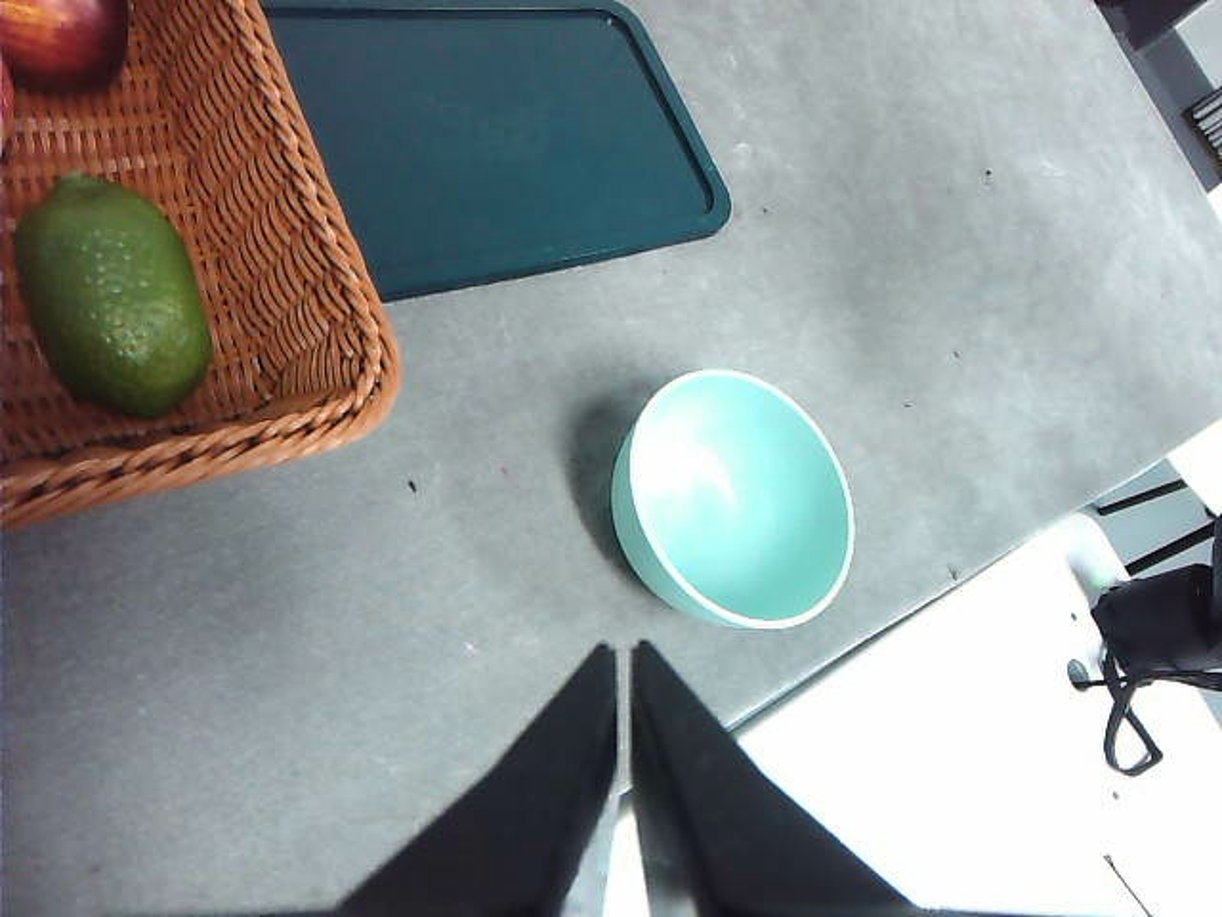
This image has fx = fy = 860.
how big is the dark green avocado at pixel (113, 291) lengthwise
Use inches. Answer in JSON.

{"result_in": 3.4}

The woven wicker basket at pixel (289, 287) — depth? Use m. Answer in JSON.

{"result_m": 0.334}

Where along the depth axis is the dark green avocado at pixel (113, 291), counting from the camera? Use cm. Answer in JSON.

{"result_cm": 27.6}

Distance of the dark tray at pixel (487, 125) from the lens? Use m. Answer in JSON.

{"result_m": 0.459}

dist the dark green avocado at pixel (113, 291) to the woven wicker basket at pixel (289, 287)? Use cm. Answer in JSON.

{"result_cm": 6.8}

